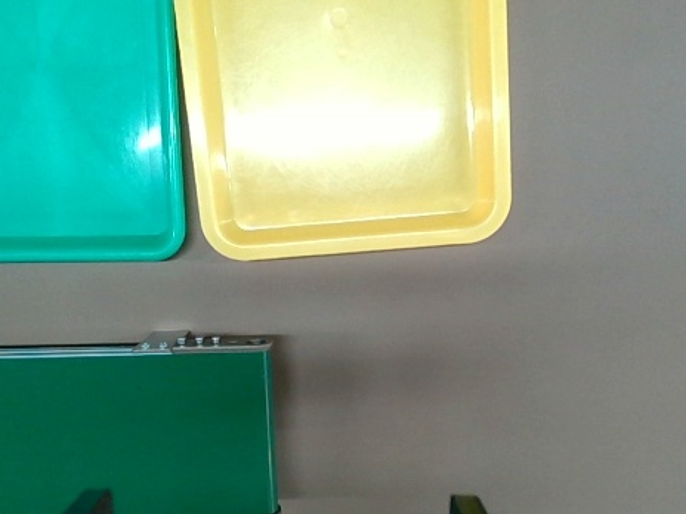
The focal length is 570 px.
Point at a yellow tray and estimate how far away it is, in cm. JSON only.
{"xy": [345, 64], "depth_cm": 48.8}
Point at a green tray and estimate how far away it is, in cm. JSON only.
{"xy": [27, 56], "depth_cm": 49.5}
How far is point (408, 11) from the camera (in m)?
0.479
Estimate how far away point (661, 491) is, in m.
0.557
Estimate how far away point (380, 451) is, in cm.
55.7
